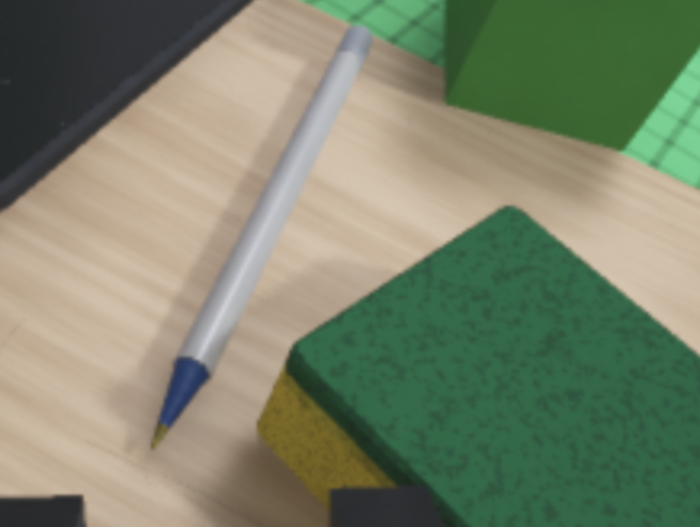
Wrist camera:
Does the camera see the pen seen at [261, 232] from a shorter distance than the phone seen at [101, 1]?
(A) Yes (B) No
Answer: (A)
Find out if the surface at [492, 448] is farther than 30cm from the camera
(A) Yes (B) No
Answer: (B)
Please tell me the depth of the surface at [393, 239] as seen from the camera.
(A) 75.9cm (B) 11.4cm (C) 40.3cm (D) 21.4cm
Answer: (D)
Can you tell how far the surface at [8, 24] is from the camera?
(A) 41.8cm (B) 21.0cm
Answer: (B)
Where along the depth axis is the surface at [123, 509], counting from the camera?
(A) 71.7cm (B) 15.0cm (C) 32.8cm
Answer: (B)
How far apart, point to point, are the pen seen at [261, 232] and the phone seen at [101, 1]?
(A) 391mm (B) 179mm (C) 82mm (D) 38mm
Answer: (C)
